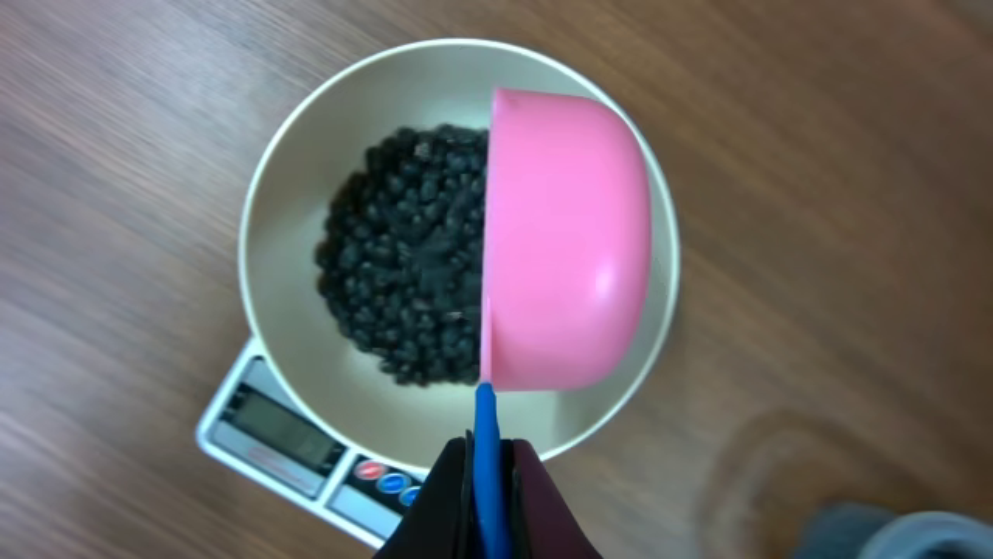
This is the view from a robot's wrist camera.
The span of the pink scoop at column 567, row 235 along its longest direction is 6.9 cm.
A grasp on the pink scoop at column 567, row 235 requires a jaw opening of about 3.7 cm.
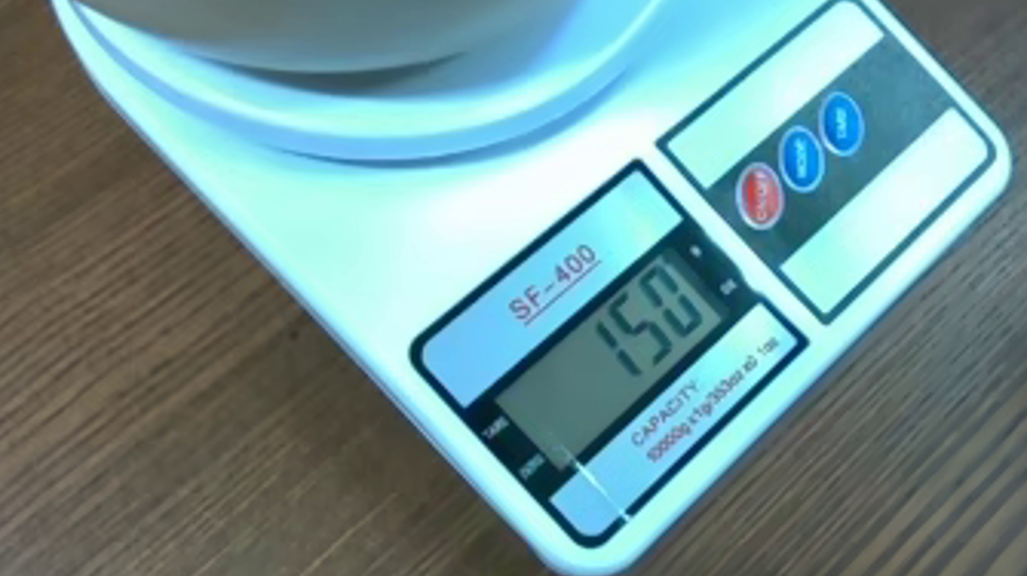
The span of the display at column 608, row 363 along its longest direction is 4.9 cm.
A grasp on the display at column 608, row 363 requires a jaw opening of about 2.0 cm.
